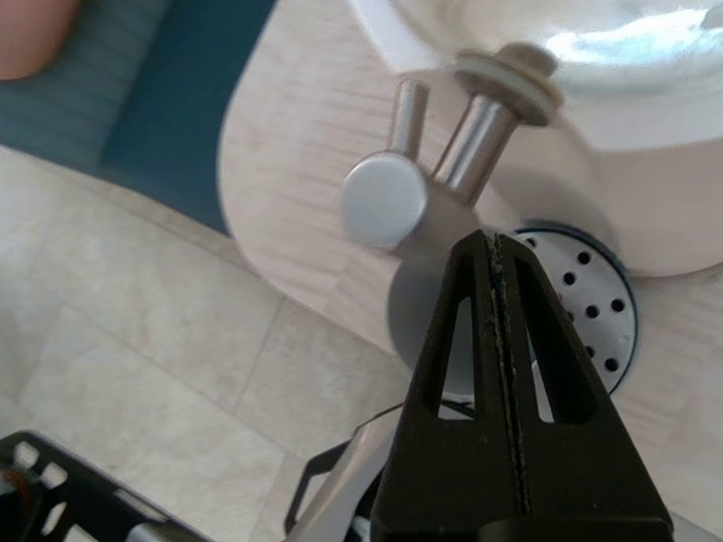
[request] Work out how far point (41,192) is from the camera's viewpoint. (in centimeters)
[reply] About 205.8 centimeters.
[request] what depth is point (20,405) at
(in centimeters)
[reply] About 194.2 centimeters.
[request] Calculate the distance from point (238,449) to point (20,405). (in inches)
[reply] About 36.6 inches.
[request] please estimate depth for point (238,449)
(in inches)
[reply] About 57.0 inches.
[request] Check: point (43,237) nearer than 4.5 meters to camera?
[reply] Yes.
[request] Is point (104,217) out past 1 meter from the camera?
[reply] Yes.
